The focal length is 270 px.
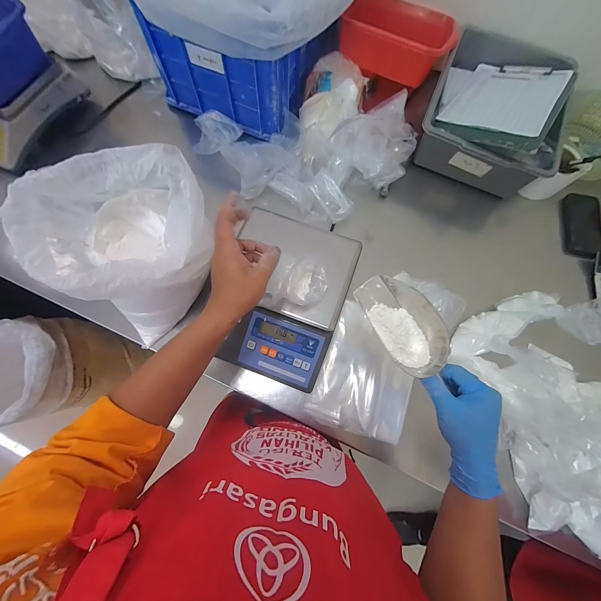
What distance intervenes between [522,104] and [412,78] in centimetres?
27.2

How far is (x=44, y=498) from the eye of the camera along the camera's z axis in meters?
0.222

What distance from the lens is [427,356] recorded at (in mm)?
390

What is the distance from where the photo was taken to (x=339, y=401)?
0.542 metres

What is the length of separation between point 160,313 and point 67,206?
220mm

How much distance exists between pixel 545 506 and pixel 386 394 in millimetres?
313

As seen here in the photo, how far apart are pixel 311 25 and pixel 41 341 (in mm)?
1061

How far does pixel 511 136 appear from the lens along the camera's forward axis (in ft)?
1.888

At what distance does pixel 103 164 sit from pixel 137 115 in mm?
612

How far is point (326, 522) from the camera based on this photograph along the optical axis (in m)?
0.239

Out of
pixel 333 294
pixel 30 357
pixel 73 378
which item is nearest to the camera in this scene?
pixel 333 294

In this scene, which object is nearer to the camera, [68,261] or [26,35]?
[68,261]

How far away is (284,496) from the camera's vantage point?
0.259 meters

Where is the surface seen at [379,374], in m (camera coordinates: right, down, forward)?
(0.163, 0.152, 0.564)

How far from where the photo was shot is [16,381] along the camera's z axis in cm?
83.9

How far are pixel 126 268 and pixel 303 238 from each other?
13.16 inches

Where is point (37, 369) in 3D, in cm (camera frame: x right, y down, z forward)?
(-77.1, 20.2, 80.1)

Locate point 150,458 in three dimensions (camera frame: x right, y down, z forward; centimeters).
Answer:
(-18.1, 19.1, 33.0)

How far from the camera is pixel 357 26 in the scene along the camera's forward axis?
67.6 cm

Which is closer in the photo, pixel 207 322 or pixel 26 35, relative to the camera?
pixel 207 322

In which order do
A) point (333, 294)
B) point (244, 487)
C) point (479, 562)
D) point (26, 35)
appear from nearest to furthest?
point (244, 487) < point (479, 562) < point (333, 294) < point (26, 35)

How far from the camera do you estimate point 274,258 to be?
373mm

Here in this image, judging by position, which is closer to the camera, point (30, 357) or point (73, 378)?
point (30, 357)
